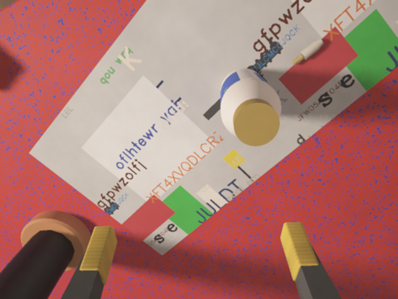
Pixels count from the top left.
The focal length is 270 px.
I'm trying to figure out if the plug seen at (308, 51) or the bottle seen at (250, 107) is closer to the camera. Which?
The bottle
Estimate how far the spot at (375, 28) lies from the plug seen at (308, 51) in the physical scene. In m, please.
Approx. 0.065 m
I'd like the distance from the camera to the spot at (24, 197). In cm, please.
Approx. 36.3 cm
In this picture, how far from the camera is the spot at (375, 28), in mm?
Approx. 258 mm
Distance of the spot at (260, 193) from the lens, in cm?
Approx. 33.6 cm
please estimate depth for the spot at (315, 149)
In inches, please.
Approx. 12.2 in
